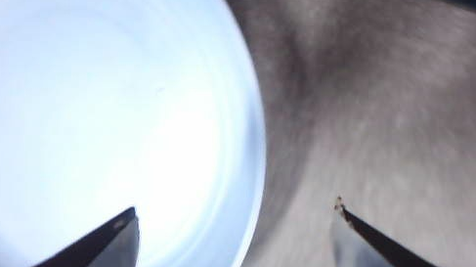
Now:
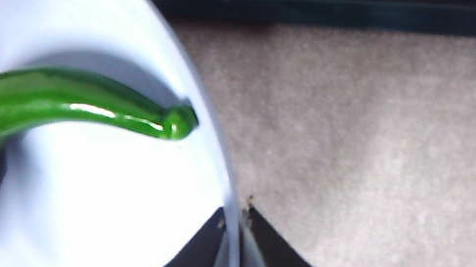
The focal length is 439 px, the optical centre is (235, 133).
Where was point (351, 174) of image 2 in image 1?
[309, 129]
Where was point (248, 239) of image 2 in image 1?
on the gripper
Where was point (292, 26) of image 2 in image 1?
out of view
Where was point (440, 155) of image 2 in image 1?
[406, 126]
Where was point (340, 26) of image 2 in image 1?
out of view
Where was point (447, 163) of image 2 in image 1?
[410, 137]
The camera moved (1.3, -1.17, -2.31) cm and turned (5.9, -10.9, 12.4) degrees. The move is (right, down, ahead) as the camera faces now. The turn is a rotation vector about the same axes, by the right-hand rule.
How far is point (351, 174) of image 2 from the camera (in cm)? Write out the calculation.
Match in image 1: (309, 129)
Lens distortion: small
Without the rotation = (309, 129) rotated by (-5.9, 10.9, -12.4) degrees = (401, 149)
Parallax in x = 401 - 351 = 50 px
Pixels from centre = 401 - 235 = 166 px
Depth = (focal length * move right - pixels from centre * move ahead) / parallax = (439 * 1.3 - 166 * (-2.31)) / 50 = (570.7 - (-383.46)) / 50 = 954.16 / 50 = 19.1 cm
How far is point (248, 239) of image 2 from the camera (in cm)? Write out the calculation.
Match in image 1: it moves with the camera, so can't triangulate
Depth ~ 10.9 cm
